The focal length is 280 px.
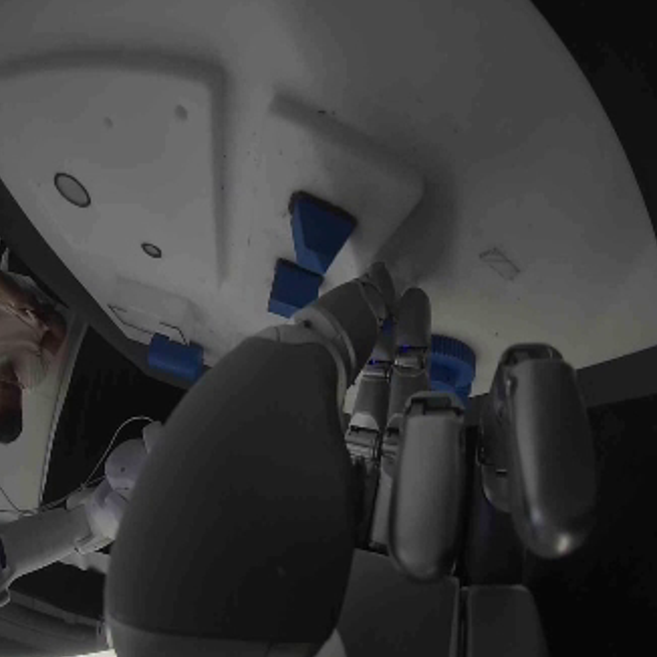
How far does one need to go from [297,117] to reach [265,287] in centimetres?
8.1

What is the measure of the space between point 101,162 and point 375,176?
107 millimetres

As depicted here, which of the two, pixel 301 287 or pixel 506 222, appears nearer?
pixel 506 222

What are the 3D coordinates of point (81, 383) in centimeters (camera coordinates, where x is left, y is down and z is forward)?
(137.3, 18.8, 112.0)

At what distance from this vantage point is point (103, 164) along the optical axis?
83mm

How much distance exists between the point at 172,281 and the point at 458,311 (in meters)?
0.178

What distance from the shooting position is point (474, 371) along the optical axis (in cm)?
16.2

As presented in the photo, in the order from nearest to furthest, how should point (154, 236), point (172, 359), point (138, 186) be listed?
point (138, 186)
point (154, 236)
point (172, 359)

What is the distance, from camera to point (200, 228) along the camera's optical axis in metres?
0.113

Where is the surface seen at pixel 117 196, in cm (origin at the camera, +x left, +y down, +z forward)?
(9.4, -5.2, 9.8)

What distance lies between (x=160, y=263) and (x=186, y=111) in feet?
0.310

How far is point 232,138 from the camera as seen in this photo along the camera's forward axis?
0.279 ft

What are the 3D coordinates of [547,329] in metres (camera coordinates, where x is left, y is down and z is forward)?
(-0.122, -0.005, 0.125)

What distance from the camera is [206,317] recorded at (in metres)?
0.217

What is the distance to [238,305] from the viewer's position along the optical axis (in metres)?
0.187

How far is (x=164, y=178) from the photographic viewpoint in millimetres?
90

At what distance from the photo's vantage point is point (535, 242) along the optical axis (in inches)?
3.54

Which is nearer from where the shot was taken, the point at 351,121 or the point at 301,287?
the point at 351,121

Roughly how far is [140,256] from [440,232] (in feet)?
0.526

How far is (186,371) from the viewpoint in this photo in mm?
270

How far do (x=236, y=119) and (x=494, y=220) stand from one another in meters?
0.094

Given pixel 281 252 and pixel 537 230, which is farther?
pixel 281 252

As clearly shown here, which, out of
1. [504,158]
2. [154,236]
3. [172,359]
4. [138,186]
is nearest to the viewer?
[504,158]
